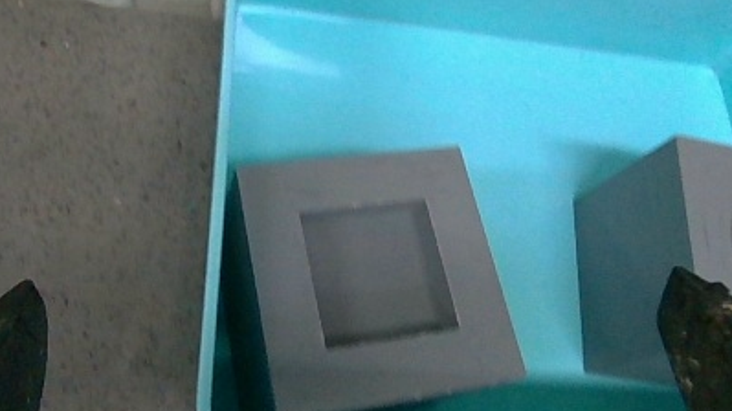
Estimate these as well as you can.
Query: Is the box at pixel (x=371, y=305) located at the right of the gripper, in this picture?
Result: Yep.
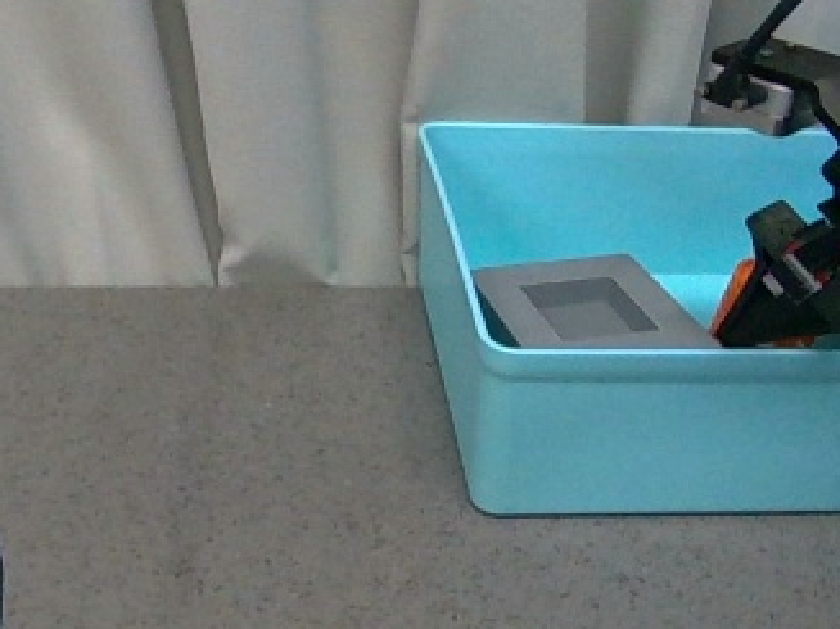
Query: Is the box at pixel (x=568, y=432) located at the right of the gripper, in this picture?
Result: Yep.
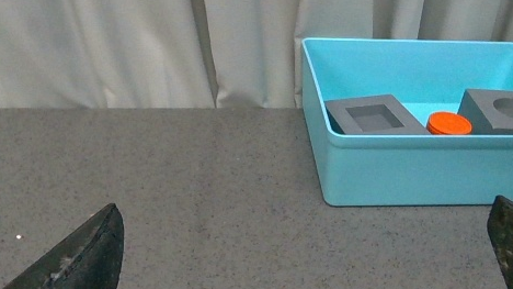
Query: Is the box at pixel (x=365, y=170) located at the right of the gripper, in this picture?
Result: Yep.
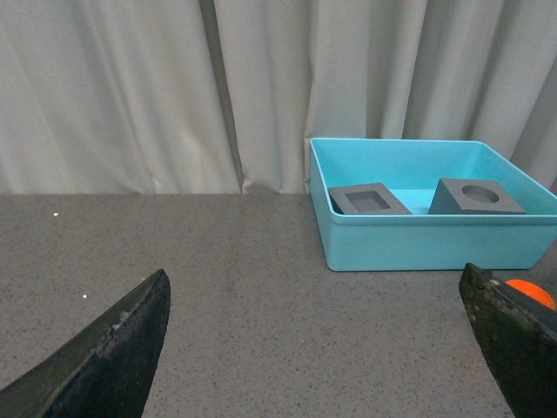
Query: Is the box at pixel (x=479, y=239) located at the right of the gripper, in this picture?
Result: Yep.
